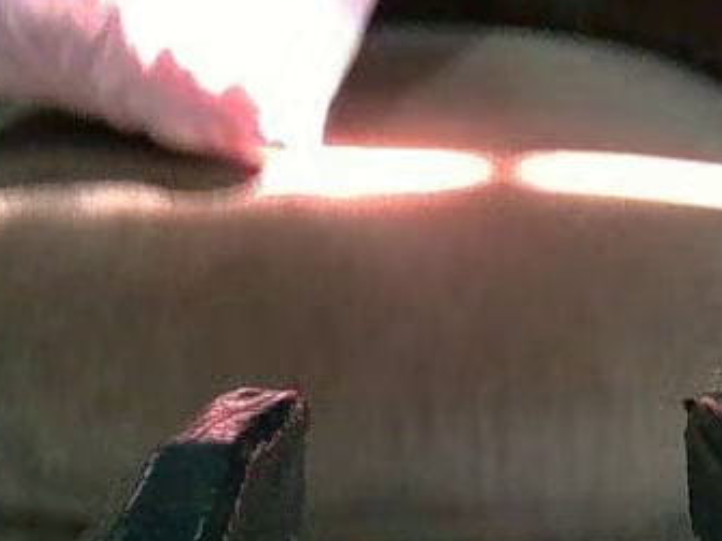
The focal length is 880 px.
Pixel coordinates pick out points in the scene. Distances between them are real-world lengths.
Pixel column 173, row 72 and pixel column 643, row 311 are 241 mm apart.
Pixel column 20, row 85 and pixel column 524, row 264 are 270 mm apart.
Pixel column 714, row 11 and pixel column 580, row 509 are 421 mm apart.
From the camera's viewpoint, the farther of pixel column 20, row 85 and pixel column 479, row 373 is pixel column 20, row 85.
